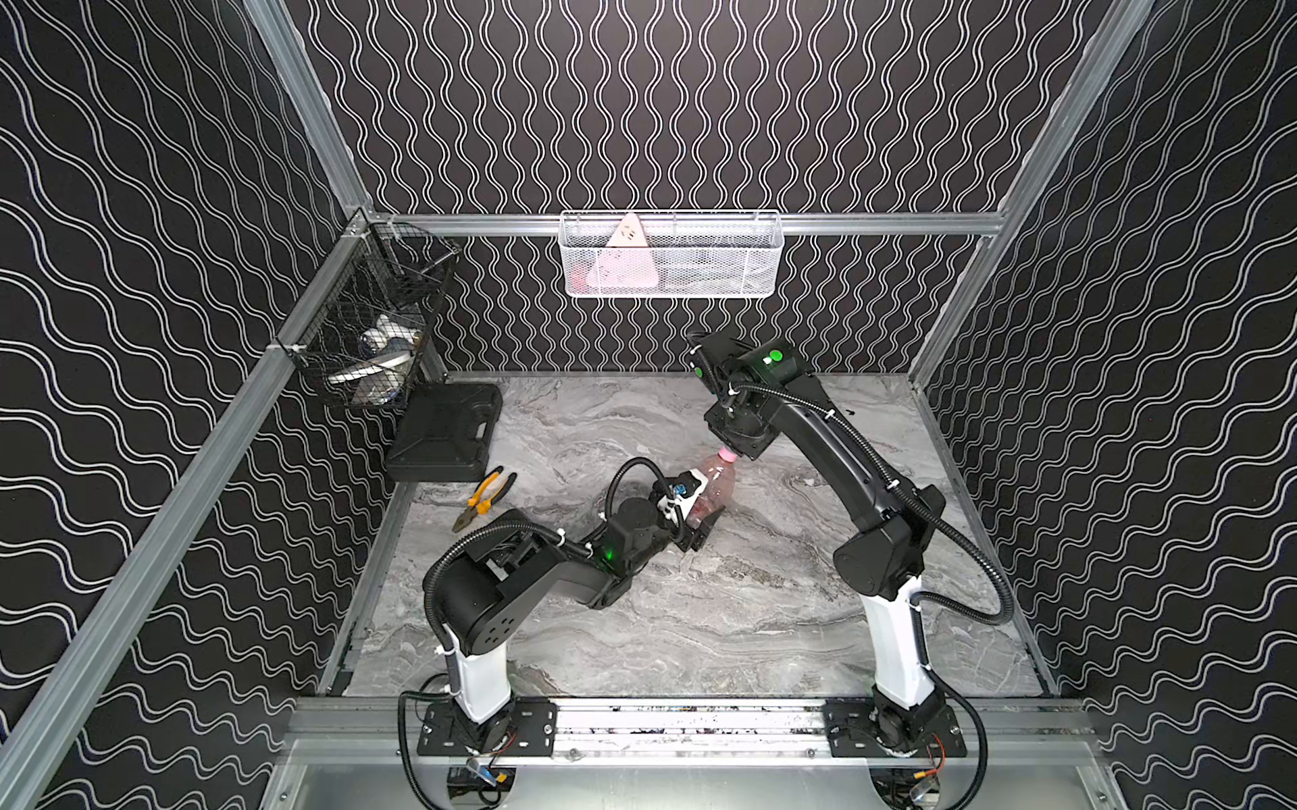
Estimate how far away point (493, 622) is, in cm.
47.6
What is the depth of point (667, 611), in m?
0.878
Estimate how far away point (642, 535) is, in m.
0.712
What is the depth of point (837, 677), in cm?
81.2
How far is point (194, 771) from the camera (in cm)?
60.3
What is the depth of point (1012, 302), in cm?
94.7
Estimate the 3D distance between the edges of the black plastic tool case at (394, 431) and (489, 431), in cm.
19.1
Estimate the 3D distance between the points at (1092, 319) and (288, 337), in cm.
119.0
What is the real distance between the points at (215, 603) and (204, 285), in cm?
39.7
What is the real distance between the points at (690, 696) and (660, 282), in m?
0.701
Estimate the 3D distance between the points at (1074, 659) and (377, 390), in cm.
117.4
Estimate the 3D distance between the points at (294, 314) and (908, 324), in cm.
119.3
